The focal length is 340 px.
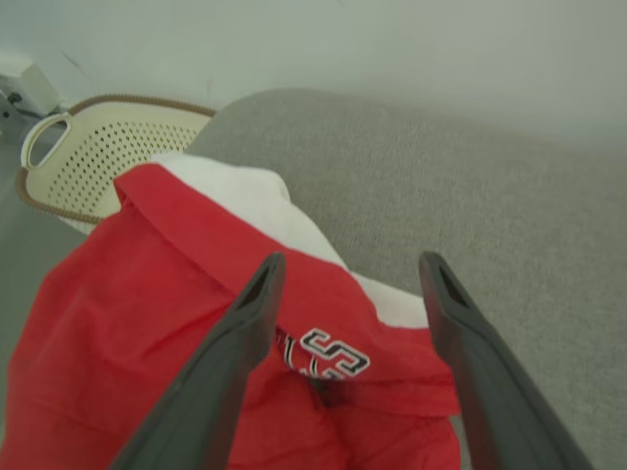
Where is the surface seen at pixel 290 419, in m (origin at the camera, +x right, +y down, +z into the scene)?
(-0.009, 0.070, 0.130)

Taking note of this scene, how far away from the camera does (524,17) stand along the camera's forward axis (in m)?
0.292

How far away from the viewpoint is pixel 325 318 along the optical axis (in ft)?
0.457

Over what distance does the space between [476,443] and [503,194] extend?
19.8cm

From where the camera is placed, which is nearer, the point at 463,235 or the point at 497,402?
the point at 497,402

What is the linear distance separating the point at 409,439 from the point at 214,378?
0.106 meters

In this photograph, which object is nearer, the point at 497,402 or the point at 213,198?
the point at 497,402

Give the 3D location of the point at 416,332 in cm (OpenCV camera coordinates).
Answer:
(4.5, 4.3, 14.8)

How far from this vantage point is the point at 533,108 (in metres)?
0.357

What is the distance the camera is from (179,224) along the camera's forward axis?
0.597 feet

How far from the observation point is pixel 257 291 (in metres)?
0.095

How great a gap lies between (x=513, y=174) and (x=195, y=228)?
0.708 ft

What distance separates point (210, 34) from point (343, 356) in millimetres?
449

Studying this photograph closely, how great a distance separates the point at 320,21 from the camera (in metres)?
0.368

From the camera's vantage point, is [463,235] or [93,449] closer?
[93,449]

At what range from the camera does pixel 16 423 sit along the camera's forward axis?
127 millimetres

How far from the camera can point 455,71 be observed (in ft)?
1.173
